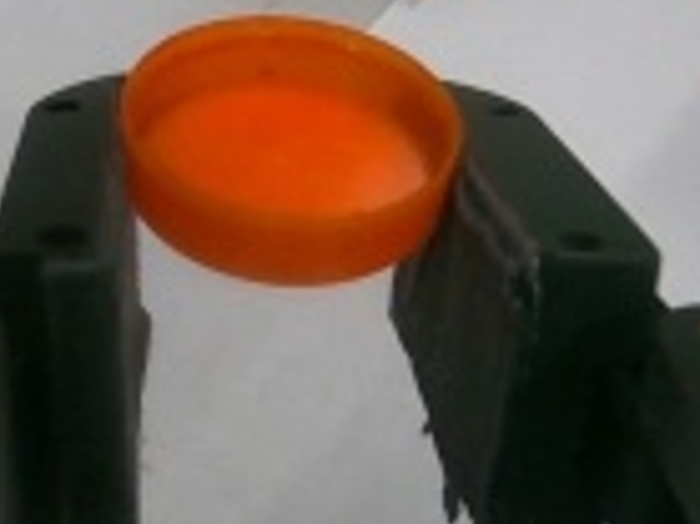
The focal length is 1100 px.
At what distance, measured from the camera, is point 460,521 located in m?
0.160

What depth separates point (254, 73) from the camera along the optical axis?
8.7cm

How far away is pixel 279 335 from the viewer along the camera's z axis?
0.574ft

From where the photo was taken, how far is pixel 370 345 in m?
0.176

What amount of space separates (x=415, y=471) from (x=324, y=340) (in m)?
0.025

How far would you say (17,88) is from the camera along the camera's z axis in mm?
197

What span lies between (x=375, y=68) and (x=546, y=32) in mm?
143

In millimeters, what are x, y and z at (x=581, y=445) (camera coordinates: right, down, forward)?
(15, 12, 73)

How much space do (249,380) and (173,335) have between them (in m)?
0.014

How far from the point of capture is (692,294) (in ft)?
0.620

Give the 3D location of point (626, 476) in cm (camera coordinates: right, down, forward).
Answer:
(1.7, 1.3, 7.0)

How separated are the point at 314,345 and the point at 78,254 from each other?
0.347 ft

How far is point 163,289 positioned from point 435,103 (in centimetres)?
9.9

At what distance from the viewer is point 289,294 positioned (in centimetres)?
17.9

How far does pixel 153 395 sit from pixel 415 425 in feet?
0.132

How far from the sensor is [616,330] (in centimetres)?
7.2

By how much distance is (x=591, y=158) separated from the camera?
0.670 ft

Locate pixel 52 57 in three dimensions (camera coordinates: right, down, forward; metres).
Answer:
(-0.057, -0.039, 0.203)
